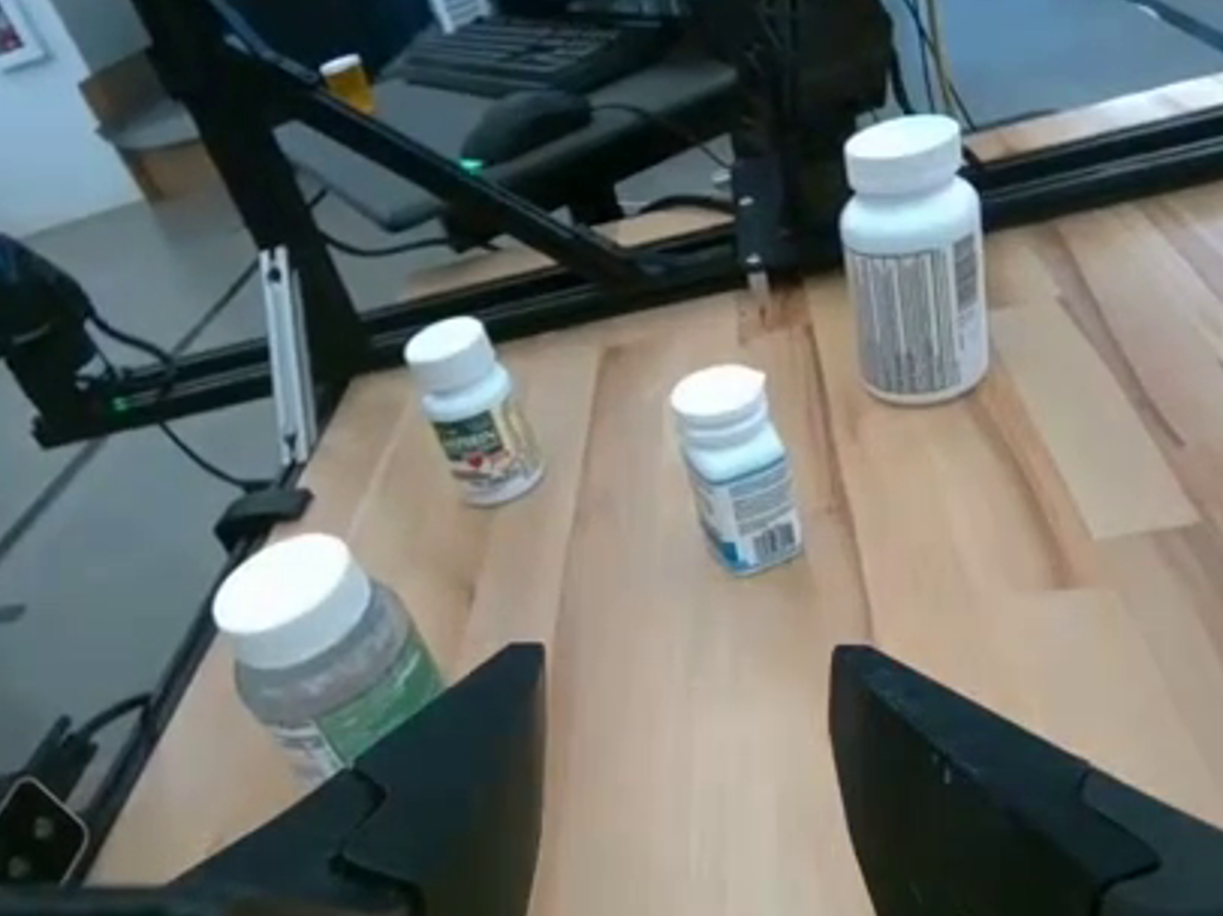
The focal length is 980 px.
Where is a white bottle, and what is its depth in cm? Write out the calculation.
Pixel: (911, 215)
Edge pixels: (904, 119), (922, 402)
Size in pixels = √((922 − 904)² + (402 − 119)²) = 284 px
True size ≈ 13.6 cm
Distance = focal length × true size / size in pixels = 980 × 13.6 / 284 = 46.9 cm
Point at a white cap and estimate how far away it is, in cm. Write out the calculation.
Pixel: (290, 601)
Edge pixels: (232, 637), (355, 562)
Size in pixels = √((355 − 232)² + (637 − 562)²) = 144 px
True size ≈ 4.5 cm
Distance = focal length × true size / size in pixels = 980 × 4.5 / 144 = 30.6 cm
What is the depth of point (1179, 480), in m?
0.41
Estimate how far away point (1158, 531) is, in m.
0.39
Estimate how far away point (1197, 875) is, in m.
0.06
